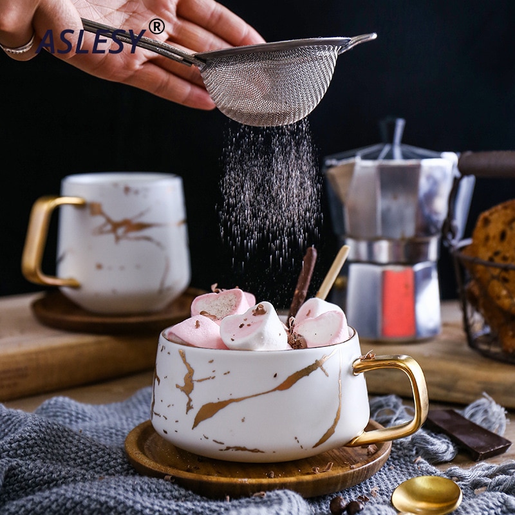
Report the depth value at the chocolate stick @ (x=303, y=281). (in centimetres) Roughly is fine.
=> about 61 cm
How broad is the second marble mug @ (x=113, y=241)? (in centimetres) Roughly is fine.
=> about 10 cm
The round wooden saucer @ (x=252, y=474) — how long is it? (in centimetres) Roughly is fine.
=> about 12 cm
